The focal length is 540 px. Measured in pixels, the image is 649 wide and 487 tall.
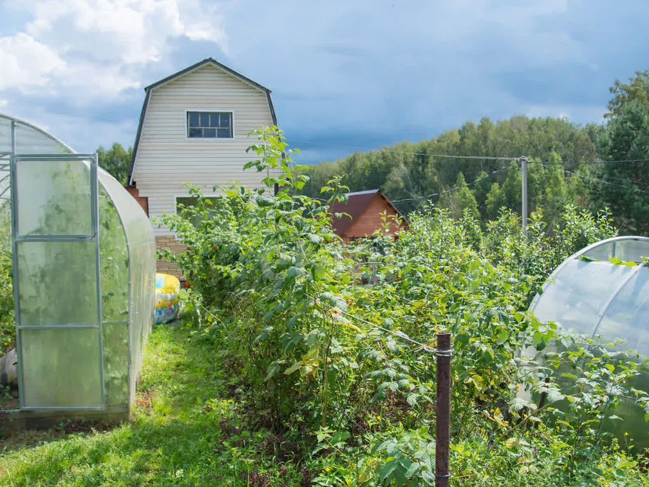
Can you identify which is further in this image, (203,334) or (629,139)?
(629,139)

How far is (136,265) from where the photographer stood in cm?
705

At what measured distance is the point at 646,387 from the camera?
4710 mm

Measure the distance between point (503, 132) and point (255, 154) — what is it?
4008cm

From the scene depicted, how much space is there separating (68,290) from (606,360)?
5362 millimetres

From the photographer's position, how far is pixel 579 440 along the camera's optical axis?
3.63 metres

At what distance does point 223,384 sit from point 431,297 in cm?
325

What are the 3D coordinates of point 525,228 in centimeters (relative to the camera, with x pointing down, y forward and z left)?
(-35, 1238, -458)

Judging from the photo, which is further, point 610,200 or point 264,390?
point 610,200

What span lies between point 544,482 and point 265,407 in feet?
8.56

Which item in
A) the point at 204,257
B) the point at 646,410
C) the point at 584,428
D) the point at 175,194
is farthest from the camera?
the point at 175,194

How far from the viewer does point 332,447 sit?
4081 mm

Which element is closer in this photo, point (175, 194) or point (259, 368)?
point (259, 368)

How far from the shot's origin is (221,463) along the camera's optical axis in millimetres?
4767

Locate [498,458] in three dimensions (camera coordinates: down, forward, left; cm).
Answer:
(141, 356, -114)

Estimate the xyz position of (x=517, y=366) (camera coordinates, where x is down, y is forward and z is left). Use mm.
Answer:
(943, 4169, -1483)

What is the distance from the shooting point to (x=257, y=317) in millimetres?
5352

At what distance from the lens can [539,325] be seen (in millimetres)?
3506

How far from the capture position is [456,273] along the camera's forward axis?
471 centimetres

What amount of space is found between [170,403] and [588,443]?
15.3 ft

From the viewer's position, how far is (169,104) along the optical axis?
55.5ft

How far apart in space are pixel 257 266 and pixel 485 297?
1970 millimetres

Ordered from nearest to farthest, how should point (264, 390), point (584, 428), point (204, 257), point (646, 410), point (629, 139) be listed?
point (646, 410), point (584, 428), point (264, 390), point (204, 257), point (629, 139)
